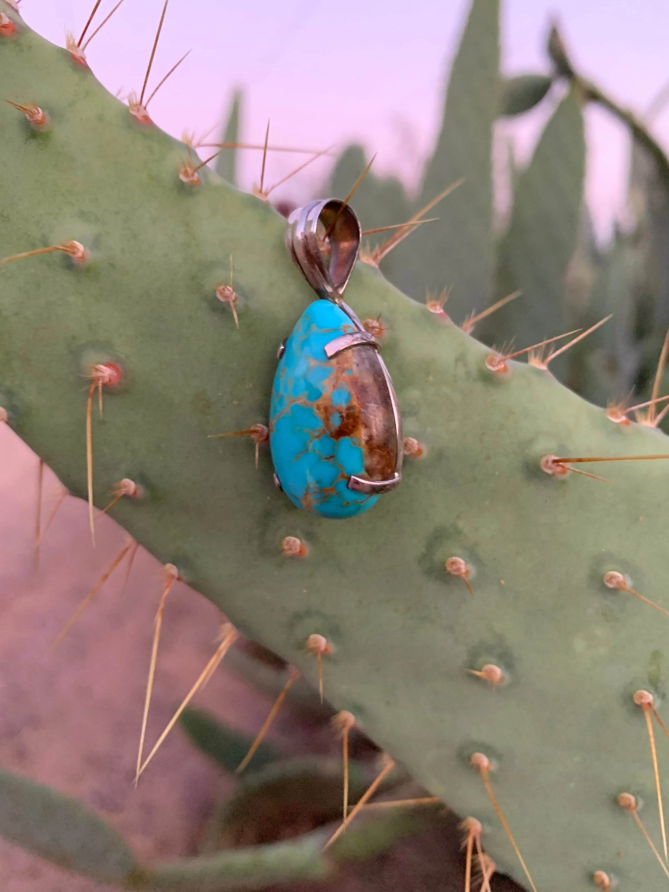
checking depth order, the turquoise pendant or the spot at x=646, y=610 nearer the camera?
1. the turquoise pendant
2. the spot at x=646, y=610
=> 1.
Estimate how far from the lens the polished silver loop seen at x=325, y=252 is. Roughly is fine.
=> 5 inches.
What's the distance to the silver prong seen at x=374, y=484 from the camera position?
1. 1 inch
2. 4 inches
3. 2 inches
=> 2.
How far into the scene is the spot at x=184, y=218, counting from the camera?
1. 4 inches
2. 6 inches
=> 1.
